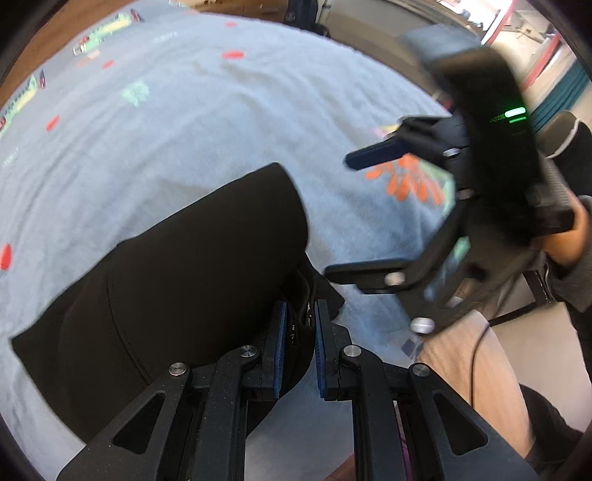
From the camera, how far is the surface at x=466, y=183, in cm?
9.1 cm.
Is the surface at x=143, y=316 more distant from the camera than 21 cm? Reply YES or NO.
NO.
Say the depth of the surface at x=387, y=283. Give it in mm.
106 mm.
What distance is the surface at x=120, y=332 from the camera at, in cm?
10.1 cm.
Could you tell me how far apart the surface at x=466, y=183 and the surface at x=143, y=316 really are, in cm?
18.9 cm.
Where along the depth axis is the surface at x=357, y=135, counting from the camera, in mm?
250 mm.
